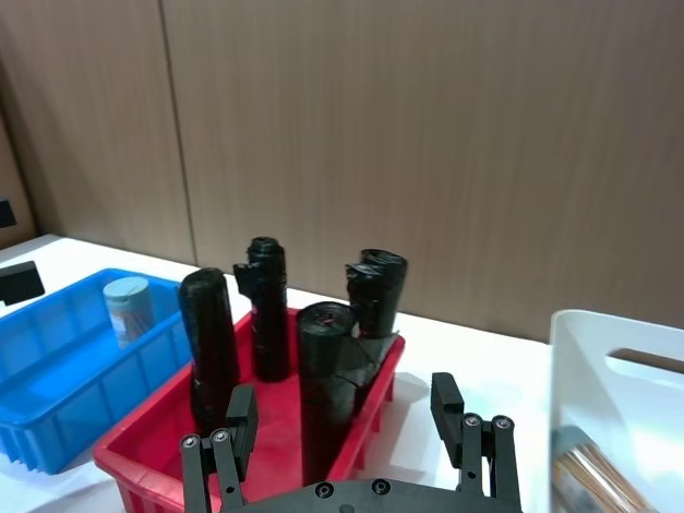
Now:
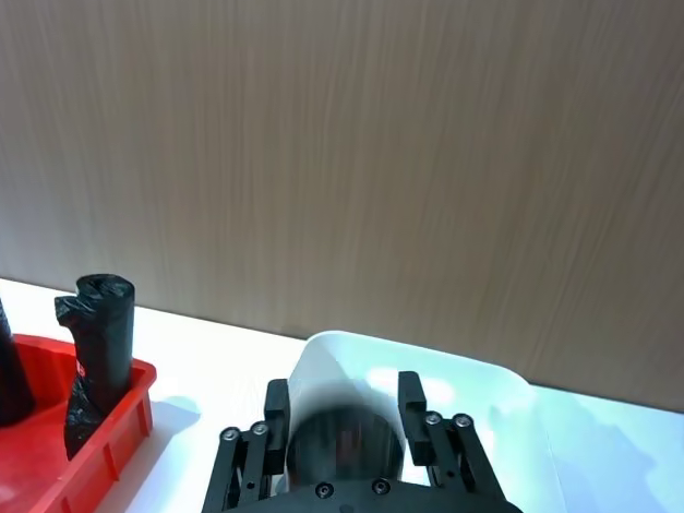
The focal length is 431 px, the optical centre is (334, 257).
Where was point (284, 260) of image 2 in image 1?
[493, 255]
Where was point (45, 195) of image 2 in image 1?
[277, 201]
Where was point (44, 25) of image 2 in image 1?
[304, 61]
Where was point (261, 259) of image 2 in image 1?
[470, 255]
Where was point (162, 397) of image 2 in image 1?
hidden
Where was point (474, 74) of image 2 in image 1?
out of view
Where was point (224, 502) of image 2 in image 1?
on the gripper
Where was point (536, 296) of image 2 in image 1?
out of view
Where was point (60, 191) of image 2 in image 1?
[291, 197]
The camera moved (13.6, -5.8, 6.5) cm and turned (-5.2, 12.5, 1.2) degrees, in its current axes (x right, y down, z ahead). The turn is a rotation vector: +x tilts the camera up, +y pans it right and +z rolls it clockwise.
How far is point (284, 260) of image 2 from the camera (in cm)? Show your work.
Match in image 1: (493, 255)
Lens distortion: small
Corrected for the turn = (493, 255) rotated by (5.2, -12.5, -1.2) degrees = (393, 215)
Parallax in x = 393 - 284 = 109 px
Pixels from centre = 393 - 334 = 59 px
Depth = (focal length * move right - pixels from centre * move ahead) / parallax = (431 * 13.6 - 59 * 6.5) / 109 = (5861.6 - 383.5) / 109 = 5478.1 / 109 = 50.3 cm
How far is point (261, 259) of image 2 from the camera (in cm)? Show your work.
Match in image 1: (470, 255)
Lens distortion: small
Corrected for the turn = (470, 255) rotated by (5.2, -12.5, -1.2) degrees = (372, 215)
Parallax in x = 372 - 261 = 111 px
Pixels from centre = 372 - 334 = 38 px
Depth = (focal length * move right - pixels from centre * move ahead) / parallax = (431 * 13.6 - 38 * 6.5) / 111 = (5861.6 - 247) / 111 = 5614.6 / 111 = 50.6 cm
